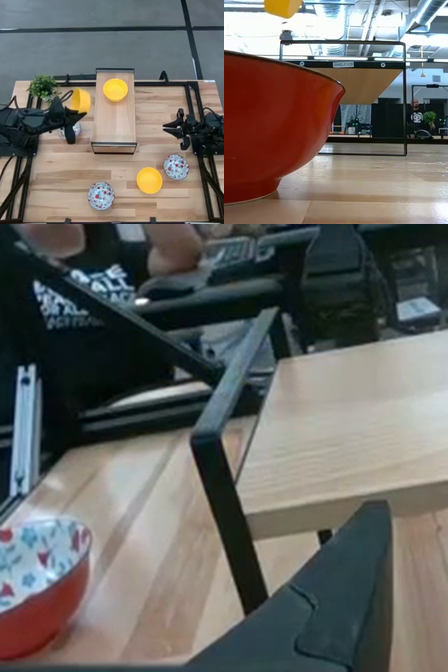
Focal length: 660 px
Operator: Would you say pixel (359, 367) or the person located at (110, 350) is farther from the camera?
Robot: The person located at (110, 350).
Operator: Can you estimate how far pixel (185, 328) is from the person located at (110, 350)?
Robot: 40.2 cm.
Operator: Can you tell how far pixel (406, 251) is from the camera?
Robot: 114.0 cm.
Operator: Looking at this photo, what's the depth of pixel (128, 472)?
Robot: 72.6 cm.
